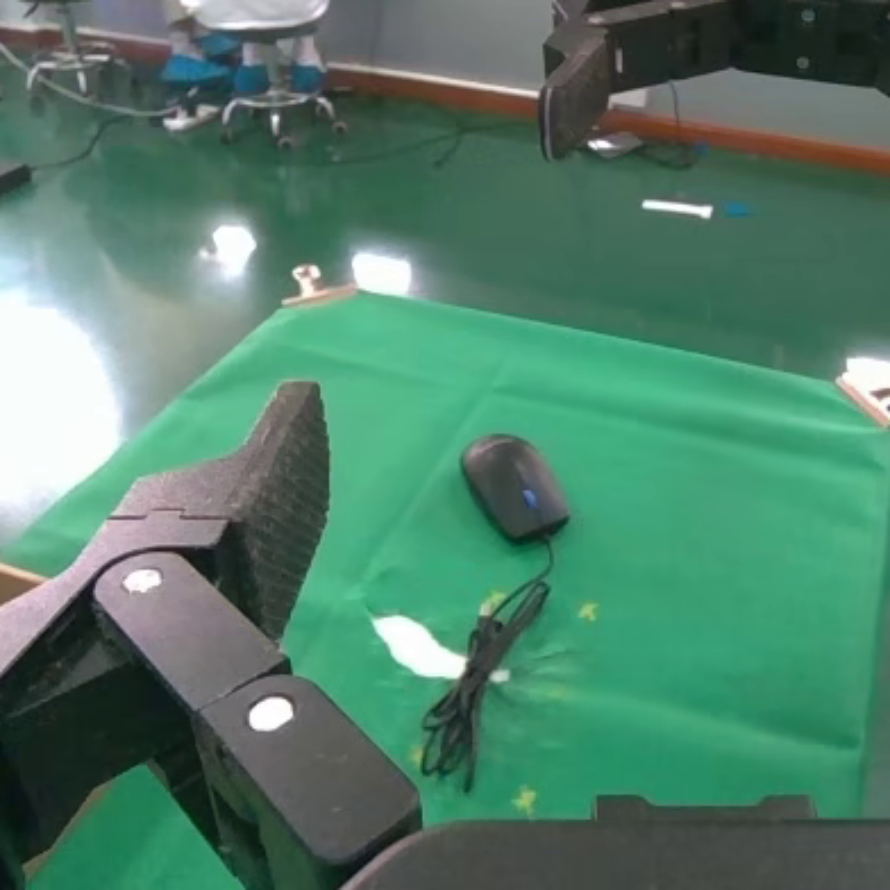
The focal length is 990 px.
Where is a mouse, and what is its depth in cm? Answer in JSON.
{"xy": [507, 468], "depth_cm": 72.4}
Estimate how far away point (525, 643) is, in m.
0.625
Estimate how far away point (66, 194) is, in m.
3.113
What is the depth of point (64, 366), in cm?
236.0
